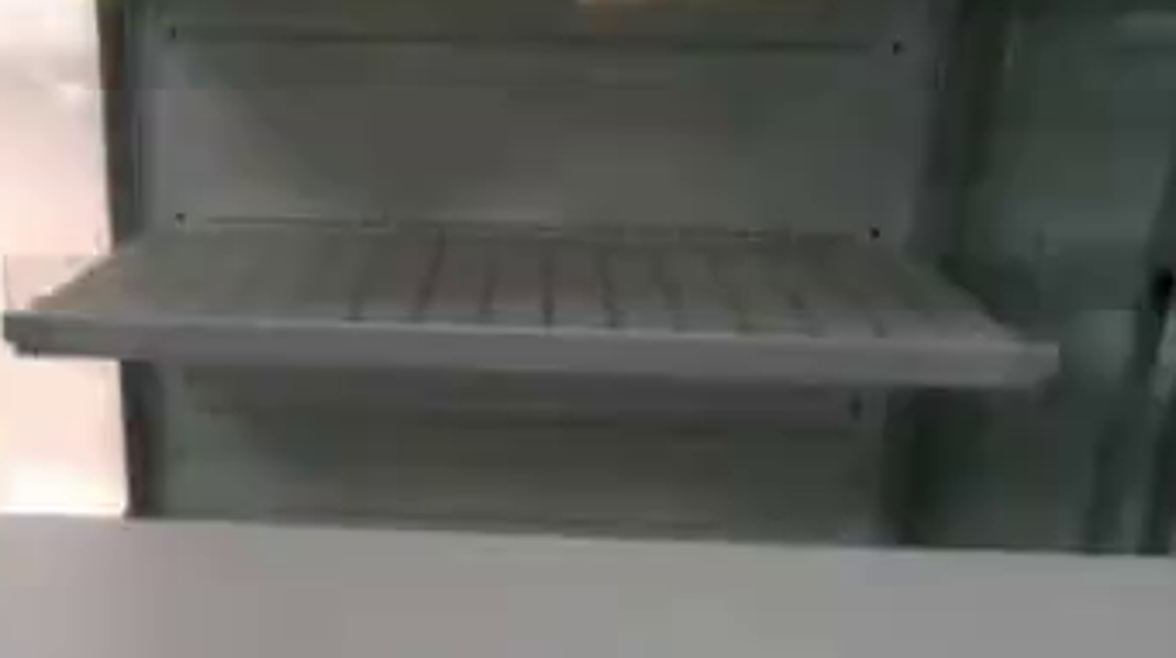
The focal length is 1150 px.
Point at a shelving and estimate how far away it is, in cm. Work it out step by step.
Location: (470, 301)
Opposite edges: (68, 285), (992, 317)
Span in pixels = √((992 − 68)² + (317 − 285)²) = 925 px
Physical span ≈ 85.7 cm
Depth = focal length × physical span / span in pixels = 1150 × 85.7 / 925 = 106.5 cm
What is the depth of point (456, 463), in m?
1.386
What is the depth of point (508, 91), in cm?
125.5
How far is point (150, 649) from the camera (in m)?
0.384
